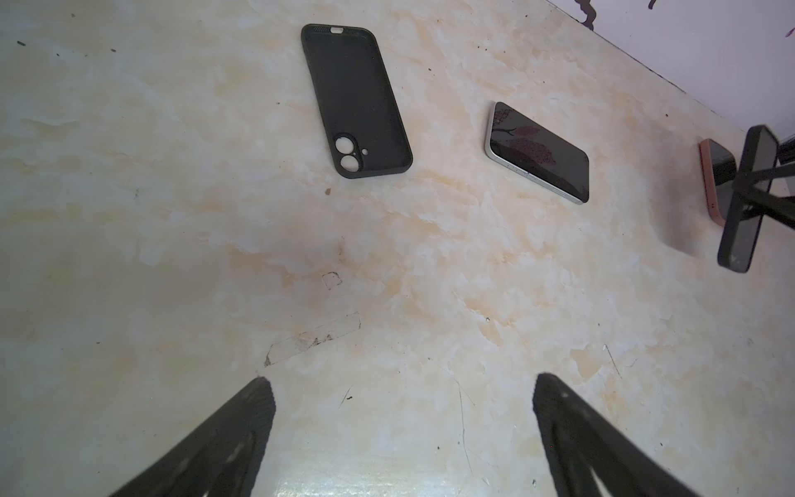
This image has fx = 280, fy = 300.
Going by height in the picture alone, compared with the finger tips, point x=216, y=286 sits higher.
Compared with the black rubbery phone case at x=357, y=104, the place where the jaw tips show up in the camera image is lower.
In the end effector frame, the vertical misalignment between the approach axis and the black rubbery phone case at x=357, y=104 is 7 cm up.
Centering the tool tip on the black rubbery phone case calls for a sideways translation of 4 cm to the left.
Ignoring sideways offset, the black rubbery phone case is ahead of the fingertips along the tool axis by 23 cm.
